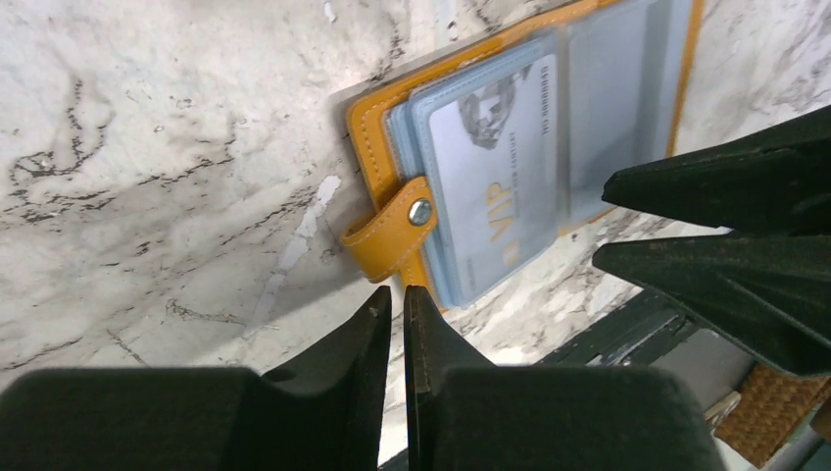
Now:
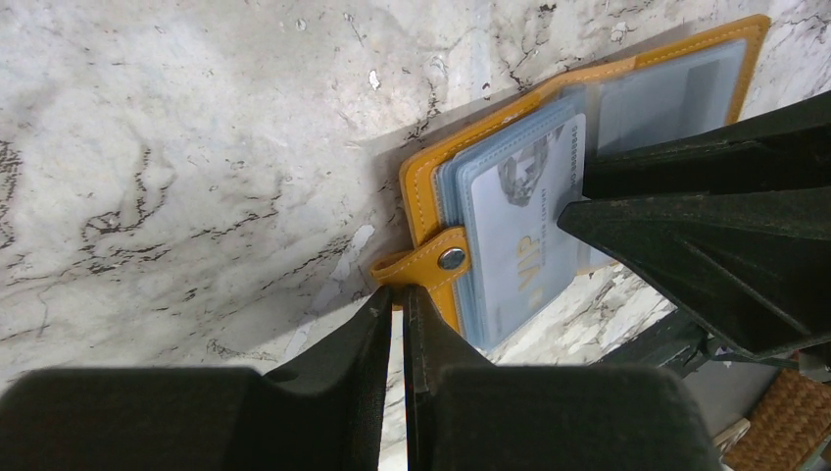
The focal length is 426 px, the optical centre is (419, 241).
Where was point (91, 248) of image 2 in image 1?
[23, 193]
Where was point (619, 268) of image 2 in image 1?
[603, 231]
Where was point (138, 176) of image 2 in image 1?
[71, 111]
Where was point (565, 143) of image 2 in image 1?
[535, 85]
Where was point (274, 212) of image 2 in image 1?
[230, 158]
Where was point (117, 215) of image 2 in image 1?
[50, 156]
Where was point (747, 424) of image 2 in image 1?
[737, 396]
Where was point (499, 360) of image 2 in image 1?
[483, 329]
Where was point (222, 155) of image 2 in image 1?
[166, 91]
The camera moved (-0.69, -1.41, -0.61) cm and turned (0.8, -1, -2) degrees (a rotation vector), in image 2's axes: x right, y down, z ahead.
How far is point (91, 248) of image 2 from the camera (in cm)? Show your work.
Same point in image 1: (23, 193)
Lens distortion: small
With the camera's turn undone = (23, 193) rotated by (-0.8, 1, 2) degrees = (39, 186)
Disparity in y = 186 - 248 = -62 px
Pixels from centre = 186 - 241 = -55 px
Depth = (focal length · move down - pixels from centre · move ahead) / disparity = (426 · (-1.41) - (-55) · (-0.61)) / (-62) = (-600.66 - 33.55) / (-62) = -634.21 / (-62) = 10.2 cm
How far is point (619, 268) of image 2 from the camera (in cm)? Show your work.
Same point in image 1: (603, 231)
Lens distortion: small
With the camera's turn undone = (603, 231) rotated by (-0.8, 1, 2) degrees = (612, 244)
Disparity in y = 244 - 268 = -24 px
Pixels from centre = 244 - 241 = 3 px
Depth = (focal length · move down - pixels from centre · move ahead) / disparity = (426 · (-1.41) - 3 · (-0.61)) / (-24) = (-600.66 - (-1.83)) / (-24) = -598.83 / (-24) = 25.0 cm
